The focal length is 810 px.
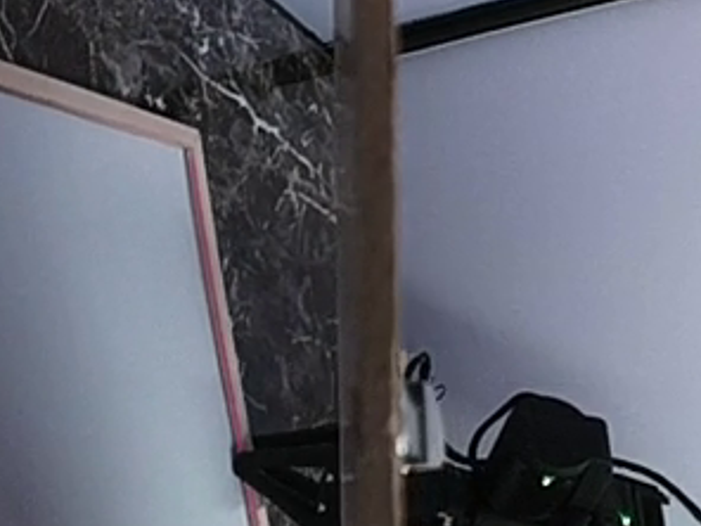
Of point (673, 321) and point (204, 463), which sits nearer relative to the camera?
point (204, 463)

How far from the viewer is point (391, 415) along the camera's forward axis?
0.235 feet

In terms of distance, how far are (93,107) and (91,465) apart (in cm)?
20.1

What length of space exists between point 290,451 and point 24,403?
8.76 inches

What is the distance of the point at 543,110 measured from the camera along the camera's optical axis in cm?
99.0

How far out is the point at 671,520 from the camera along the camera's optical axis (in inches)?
20.79

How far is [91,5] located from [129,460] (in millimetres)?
277

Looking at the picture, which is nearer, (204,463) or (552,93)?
(204,463)

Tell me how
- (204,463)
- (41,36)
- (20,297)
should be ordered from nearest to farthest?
(20,297)
(41,36)
(204,463)

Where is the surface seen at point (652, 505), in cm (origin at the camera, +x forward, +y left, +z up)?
(53.0, -21.2, -17.3)

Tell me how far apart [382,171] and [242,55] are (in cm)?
66.5

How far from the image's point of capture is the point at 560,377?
0.960 meters

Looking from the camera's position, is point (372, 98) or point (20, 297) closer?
point (372, 98)

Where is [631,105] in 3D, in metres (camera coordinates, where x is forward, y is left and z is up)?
(0.956, -0.349, 0.193)

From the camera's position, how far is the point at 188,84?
0.593 meters

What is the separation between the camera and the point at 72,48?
1.482ft

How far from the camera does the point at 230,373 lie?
1.791 ft

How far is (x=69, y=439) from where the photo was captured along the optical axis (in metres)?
0.376

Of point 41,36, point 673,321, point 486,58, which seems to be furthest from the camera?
point 486,58

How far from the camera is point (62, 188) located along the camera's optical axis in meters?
0.409

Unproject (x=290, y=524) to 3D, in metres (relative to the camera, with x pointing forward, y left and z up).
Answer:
(0.605, 0.047, -0.202)

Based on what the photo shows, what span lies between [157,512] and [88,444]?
70 mm

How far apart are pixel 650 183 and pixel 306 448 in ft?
1.991
